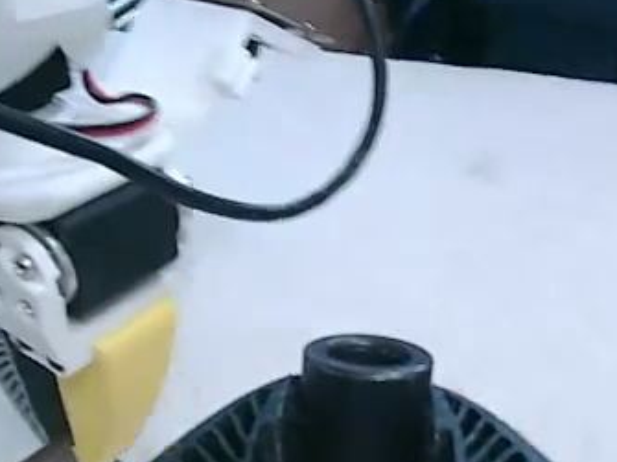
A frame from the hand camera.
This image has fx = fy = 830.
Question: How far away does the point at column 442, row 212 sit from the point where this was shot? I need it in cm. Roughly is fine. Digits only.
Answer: 37

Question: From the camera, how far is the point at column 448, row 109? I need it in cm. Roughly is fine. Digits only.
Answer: 45

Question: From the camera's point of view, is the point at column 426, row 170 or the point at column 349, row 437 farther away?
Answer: point at column 426, row 170

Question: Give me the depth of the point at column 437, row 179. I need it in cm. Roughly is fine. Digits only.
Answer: 39

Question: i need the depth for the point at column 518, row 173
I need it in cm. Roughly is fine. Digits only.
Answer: 38

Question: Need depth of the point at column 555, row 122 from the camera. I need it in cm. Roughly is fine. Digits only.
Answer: 42

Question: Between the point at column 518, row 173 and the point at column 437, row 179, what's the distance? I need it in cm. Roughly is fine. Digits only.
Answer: 4

